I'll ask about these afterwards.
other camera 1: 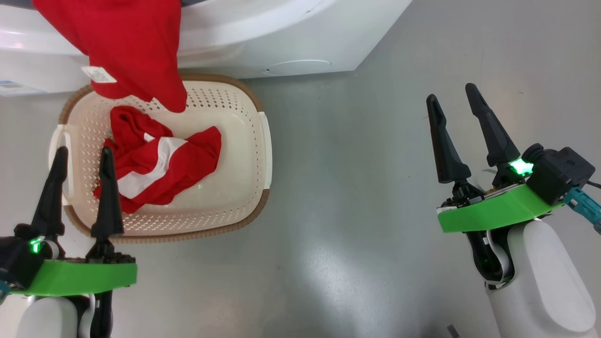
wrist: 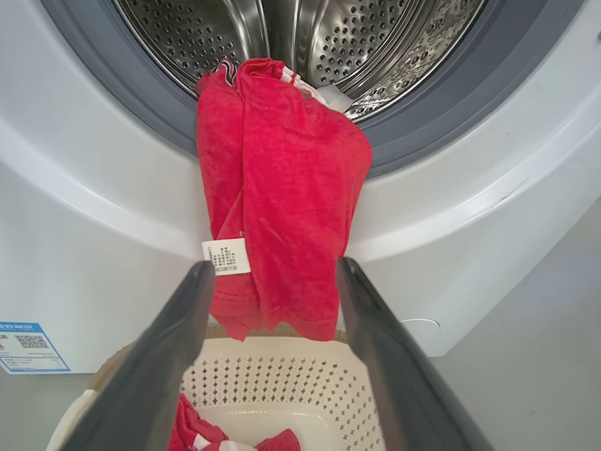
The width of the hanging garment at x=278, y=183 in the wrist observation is 3.9 inches.
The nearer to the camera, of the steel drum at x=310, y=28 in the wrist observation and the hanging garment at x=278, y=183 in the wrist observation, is the hanging garment.
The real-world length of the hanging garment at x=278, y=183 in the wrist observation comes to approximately 8.1 inches.
